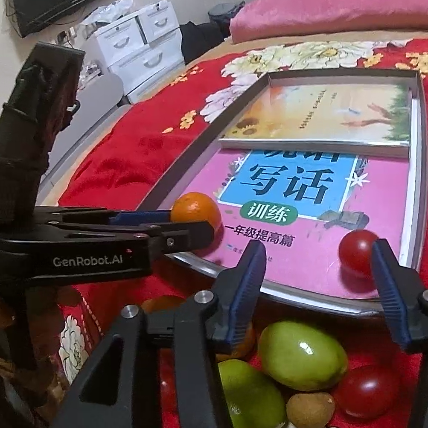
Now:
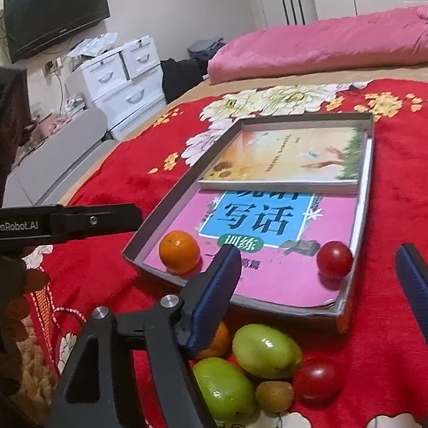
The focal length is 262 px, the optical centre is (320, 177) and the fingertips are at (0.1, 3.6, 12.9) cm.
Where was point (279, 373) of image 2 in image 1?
[319, 385]
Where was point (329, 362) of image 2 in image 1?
[383, 371]
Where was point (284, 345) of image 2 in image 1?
[326, 349]
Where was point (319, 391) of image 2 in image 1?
[368, 409]
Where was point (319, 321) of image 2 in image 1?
[370, 318]
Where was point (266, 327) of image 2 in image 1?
[305, 326]
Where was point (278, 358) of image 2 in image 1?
[318, 367]
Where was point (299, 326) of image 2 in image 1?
[346, 322]
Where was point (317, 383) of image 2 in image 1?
[367, 399]
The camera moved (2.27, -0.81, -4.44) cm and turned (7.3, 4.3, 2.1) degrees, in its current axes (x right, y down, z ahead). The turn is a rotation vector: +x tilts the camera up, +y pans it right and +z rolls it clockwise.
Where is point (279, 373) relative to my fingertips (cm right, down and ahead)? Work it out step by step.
Same point in image 1: (319, 385)
Lens distortion: significant, but it mostly cancels in the depth
Corrected for the turn = (319, 385) rotated by (-7.3, -4.3, -2.1) degrees = (307, 447)
Disparity in y = 447 - 373 = 74 px
Pixels from centre = 447 - 177 = 270 px
Depth = (focal length · move down - pixels from centre · move ahead) / disparity = (262 · (-0.81) - 270 · (-4.44)) / 74 = (-212.22 - (-1198.8)) / 74 = 986.58 / 74 = 13.3 cm
Right of the camera ≈ -2.7 cm
Down from the camera ≈ 12.6 cm
From the fingertips = (right, down, depth) - fingertips = (-2.7, 12.6, 13.3) - (0.1, 3.6, 12.9) = (-2.8, 9.0, 0.4) cm
Would the fingertips close on that exact spot? no
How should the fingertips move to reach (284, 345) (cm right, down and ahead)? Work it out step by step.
Same point in image 1: (326, 349)
Lens distortion: significant, but it mostly cancels in the depth
Corrected for the turn = (326, 349) rotated by (-7.3, -4.3, -2.1) degrees = (314, 401)
Disparity in y = 401 - 345 = 56 px
Pixels from centre = 401 - 177 = 224 px
Depth = (focal length · move down - pixels from centre · move ahead) / disparity = (262 · (-0.81) - 224 · (-4.44)) / 56 = (-212.22 - (-994.56)) / 56 = 782.34 / 56 = 14.0 cm
Right of the camera ≈ -2.3 cm
Down from the camera ≈ 10.6 cm
From the fingertips = (right, down, depth) - fingertips = (-2.3, 10.6, 14.0) - (0.1, 3.6, 12.9) = (-2.4, 7.0, 1.1) cm
Would the fingertips close on that exact spot? no
